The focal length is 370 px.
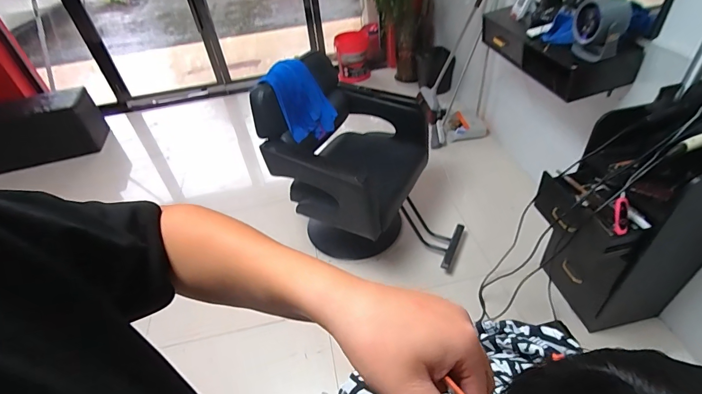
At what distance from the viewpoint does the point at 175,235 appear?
0.326 m

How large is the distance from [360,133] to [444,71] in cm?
102.2

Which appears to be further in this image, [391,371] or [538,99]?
[538,99]

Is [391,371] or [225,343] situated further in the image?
[225,343]

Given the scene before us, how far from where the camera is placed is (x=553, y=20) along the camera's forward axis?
1.429m

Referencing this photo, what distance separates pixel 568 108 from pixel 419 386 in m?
2.357

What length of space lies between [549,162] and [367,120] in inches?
51.45

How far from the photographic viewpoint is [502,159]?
81.99 inches

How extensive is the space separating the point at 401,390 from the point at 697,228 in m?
1.329

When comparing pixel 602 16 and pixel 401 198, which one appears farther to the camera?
pixel 401 198

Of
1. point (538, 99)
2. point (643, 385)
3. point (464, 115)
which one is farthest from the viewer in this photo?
point (464, 115)

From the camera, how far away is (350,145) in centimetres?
183.8

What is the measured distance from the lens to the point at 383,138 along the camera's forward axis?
71.25 inches

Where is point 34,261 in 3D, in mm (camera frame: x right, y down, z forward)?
(-183, 37, 214)

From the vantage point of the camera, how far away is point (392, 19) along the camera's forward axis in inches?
101.00

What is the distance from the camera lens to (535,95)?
2182 mm

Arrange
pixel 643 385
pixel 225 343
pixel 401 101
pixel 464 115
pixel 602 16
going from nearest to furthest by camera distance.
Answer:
pixel 643 385, pixel 602 16, pixel 225 343, pixel 401 101, pixel 464 115

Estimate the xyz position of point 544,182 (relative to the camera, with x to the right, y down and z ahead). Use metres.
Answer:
(0.645, -0.048, 1.228)

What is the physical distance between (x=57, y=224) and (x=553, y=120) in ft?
8.090

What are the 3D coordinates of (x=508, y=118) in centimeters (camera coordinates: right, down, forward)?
(100.9, -50.2, 236.0)

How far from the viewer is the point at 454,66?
2.406 metres

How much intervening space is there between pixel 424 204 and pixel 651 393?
1796mm

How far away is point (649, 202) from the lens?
1.055 metres
